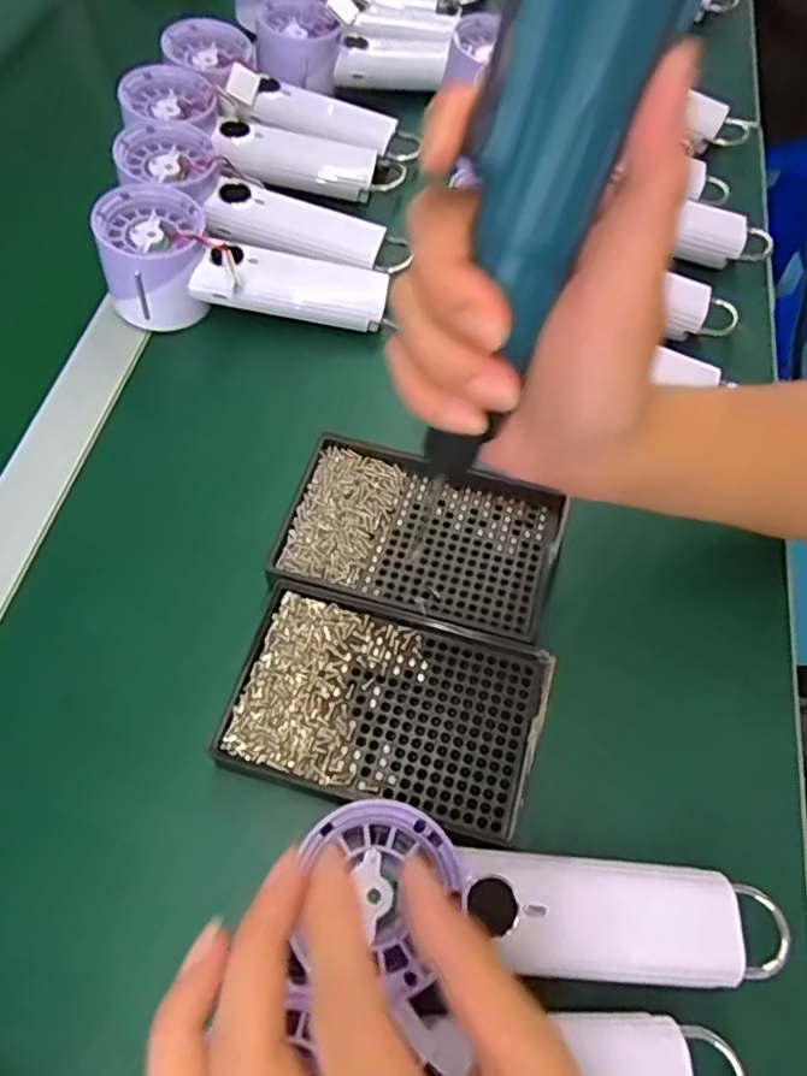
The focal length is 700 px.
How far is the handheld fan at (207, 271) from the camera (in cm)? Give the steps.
Edges: (105, 277), (390, 279)
Real size: about 17.6 cm
Apparent size = sqrt((390 - 105)^2 + (279 - 277)^2) = 285 px
Distance = focal length * real size / apparent size = 700 * 17.6 / 285 = 43.2 cm
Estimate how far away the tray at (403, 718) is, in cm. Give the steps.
Edges: (240, 678), (534, 754)
Real size: about 13.9 cm
Apparent size = sqrt((534 - 240)^2 + (754 - 678)^2) = 304 px
Distance = focal length * real size / apparent size = 700 * 13.9 / 304 = 32.0 cm
